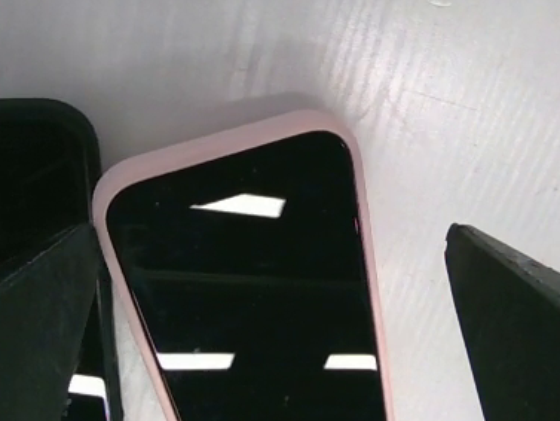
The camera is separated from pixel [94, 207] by 16 cm.
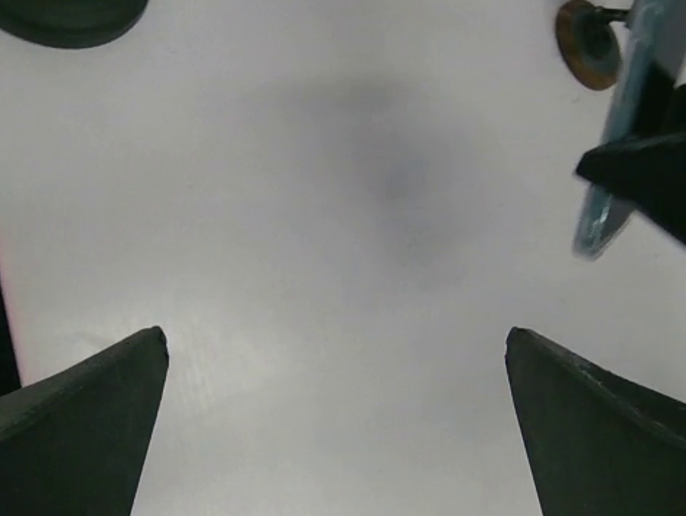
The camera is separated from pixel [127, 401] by 12 cm.
